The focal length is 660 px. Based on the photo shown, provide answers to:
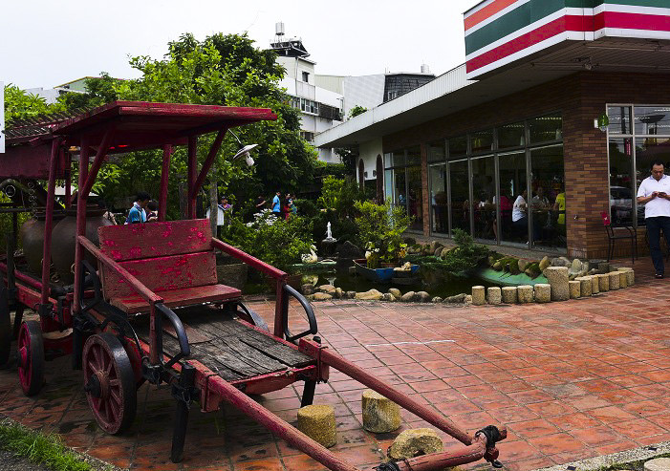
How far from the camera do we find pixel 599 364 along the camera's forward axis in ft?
17.7

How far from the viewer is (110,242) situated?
16.1ft

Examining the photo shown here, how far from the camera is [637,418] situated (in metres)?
4.18

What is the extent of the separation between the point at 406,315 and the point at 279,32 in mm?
48731

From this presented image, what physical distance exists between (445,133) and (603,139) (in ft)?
19.5

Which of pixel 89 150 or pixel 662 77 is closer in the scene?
pixel 89 150

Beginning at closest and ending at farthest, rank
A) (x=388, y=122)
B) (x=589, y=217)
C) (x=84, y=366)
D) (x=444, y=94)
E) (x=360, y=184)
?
(x=84, y=366), (x=589, y=217), (x=444, y=94), (x=388, y=122), (x=360, y=184)

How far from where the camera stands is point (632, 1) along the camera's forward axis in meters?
8.82

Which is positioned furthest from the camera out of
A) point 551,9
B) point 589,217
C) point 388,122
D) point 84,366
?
point 388,122

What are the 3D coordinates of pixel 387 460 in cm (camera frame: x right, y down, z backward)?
(31, 129, -385)

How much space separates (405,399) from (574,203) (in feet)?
28.3

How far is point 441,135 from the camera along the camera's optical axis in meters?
16.9

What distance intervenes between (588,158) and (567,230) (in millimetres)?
1368

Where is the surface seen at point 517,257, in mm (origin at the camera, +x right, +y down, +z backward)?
(3561, 430, -12653)

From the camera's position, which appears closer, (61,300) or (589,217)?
(61,300)

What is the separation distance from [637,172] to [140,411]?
31.1 feet

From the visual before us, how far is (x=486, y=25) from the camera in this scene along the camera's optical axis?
10.8 meters

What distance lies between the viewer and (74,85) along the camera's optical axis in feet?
163

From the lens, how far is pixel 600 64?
10.4m

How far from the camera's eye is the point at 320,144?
2635 centimetres

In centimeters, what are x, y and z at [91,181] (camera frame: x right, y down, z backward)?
(-174, -39, -489)

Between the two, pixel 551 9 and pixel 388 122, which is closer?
pixel 551 9

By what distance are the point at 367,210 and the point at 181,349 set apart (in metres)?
9.73
